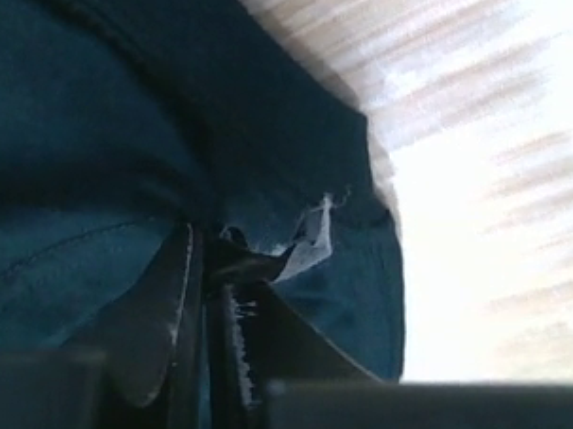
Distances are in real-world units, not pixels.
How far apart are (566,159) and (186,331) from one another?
0.09m

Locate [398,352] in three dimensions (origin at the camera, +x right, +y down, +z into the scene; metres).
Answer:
(0.028, 0.035, 0.196)

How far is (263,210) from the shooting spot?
0.15 meters

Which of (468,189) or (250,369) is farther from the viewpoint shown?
(468,189)

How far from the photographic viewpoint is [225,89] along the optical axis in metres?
0.13

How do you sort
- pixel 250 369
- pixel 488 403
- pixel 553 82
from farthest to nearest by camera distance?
pixel 553 82 > pixel 250 369 > pixel 488 403

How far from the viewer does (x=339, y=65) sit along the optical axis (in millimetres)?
136

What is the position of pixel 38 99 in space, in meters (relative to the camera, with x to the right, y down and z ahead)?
(-0.046, -0.021, 0.132)

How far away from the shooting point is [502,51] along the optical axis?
0.13 m

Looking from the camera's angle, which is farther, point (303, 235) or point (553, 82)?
point (303, 235)

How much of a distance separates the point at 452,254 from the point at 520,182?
0.089 ft

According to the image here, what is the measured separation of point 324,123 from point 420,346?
0.299 ft

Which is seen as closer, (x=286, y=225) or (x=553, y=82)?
(x=553, y=82)

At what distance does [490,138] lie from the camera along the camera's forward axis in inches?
5.82

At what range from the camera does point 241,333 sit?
3.63 inches

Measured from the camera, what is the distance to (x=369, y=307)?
181 mm

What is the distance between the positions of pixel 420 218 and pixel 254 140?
0.155ft

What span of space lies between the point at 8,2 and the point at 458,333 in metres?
0.14

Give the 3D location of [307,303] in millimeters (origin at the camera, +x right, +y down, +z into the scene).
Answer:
(4, 20, 176)

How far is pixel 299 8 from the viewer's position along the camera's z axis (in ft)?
0.42

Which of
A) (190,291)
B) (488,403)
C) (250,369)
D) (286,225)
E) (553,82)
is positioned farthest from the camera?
(286,225)

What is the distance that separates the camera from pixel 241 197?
151 millimetres
